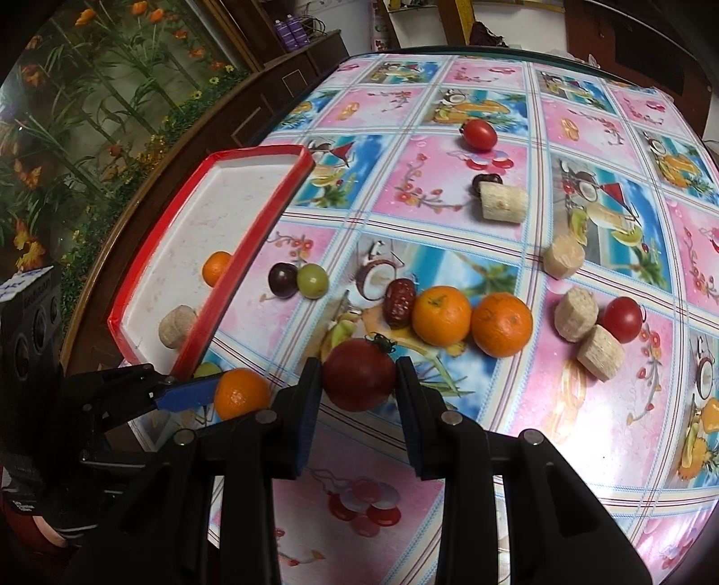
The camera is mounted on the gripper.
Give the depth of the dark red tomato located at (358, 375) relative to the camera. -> Roughly 104mm.
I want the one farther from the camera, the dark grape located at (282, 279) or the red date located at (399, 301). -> The dark grape.
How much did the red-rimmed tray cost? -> Can't tell from the photo
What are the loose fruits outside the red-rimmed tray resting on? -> A table covered with a colourful tablecloth
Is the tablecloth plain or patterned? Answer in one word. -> Patterned
